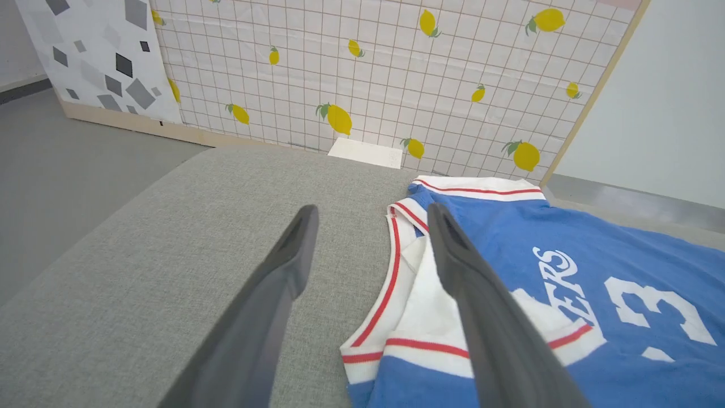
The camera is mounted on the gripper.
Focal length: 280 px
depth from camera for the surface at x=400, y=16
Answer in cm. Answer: 69.5 centimetres
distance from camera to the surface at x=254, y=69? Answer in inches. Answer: 33.2 inches
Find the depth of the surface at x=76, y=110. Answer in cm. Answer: 108.8 centimetres
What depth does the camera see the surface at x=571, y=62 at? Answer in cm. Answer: 68.9 centimetres
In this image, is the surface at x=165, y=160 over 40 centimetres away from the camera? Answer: yep
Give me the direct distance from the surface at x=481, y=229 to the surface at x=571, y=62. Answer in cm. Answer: 69.1 centimetres
